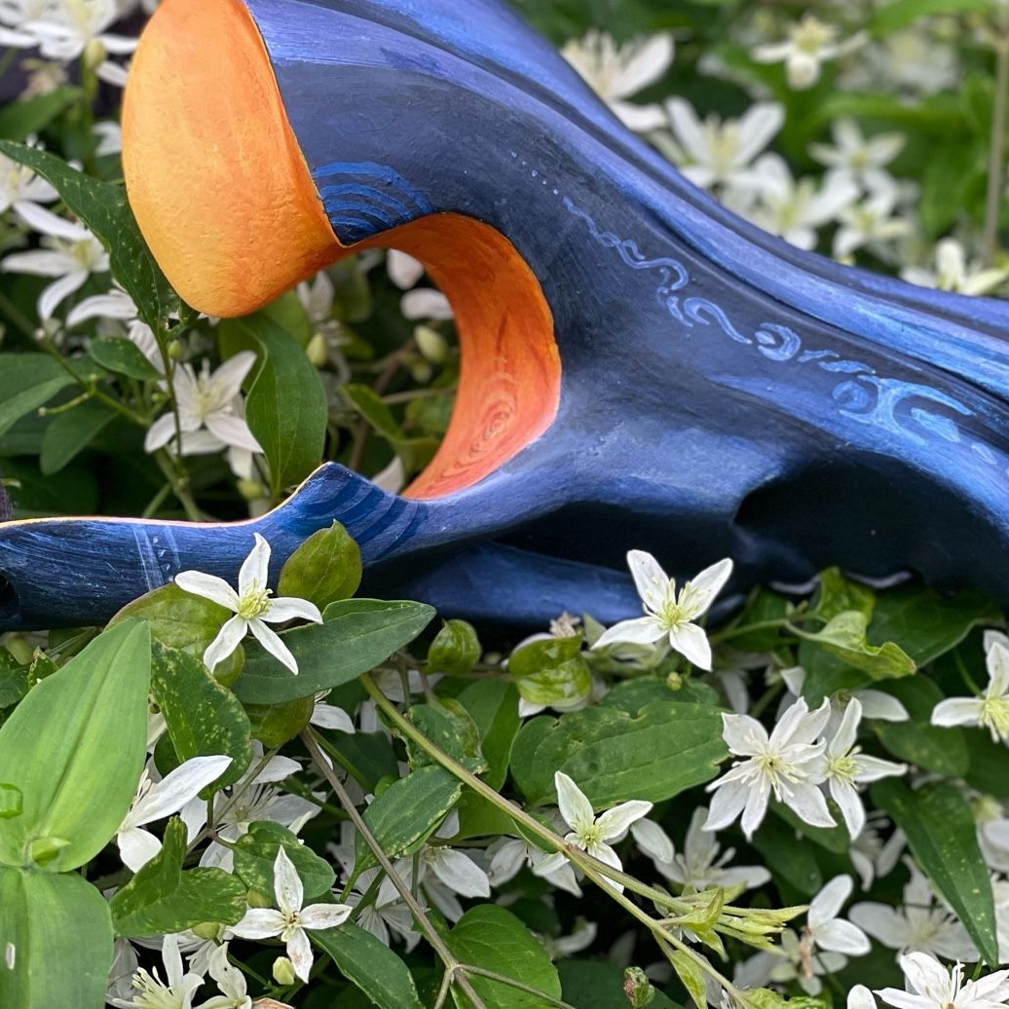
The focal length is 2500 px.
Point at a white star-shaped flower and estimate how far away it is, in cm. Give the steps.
Position in the image: (248, 608)
Edges: (192, 569), (297, 660)
Apparent size = √((297 − 192)² + (660 − 569)²) = 139 px
Physical size ≈ 2.4 cm
Distance from the camera = focal length × physical size / apparent size = 2500 × 2.4 / 139 = 43.2 cm
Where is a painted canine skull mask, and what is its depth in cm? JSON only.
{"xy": [587, 333], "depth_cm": 46.2}
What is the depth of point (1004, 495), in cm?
45.2
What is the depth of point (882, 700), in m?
0.486
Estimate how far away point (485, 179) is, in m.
0.453
